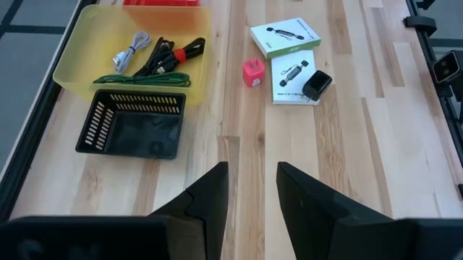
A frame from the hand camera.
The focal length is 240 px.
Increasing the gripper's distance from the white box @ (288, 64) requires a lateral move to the left.
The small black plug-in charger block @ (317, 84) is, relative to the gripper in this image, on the right.
